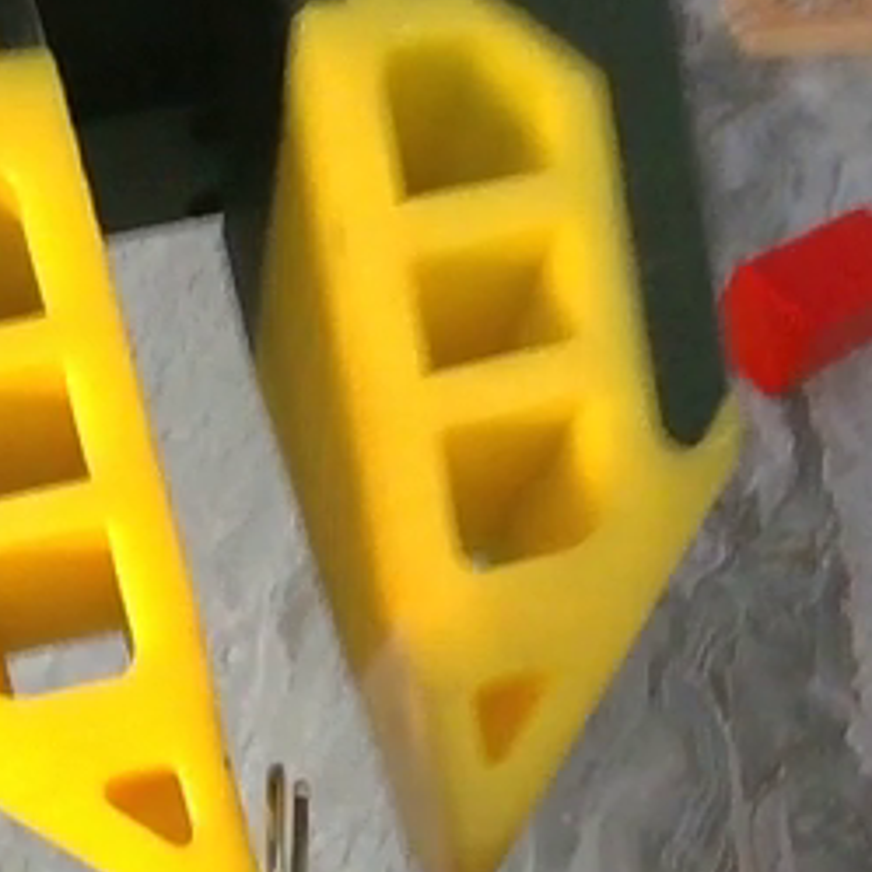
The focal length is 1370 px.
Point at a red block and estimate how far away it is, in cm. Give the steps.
Position in the image: (828, 292)
Endpoints: (791, 242), (855, 347)
Apparent size = √((855 - 791)² + (347 - 242)²) = 123 px
Physical size ≈ 3.6 cm
Distance from the camera = focal length · physical size / apparent size = 1370 · 3.6 / 123 = 40.1 cm
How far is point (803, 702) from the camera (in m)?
0.340
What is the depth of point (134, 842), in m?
0.091
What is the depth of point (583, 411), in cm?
9.5
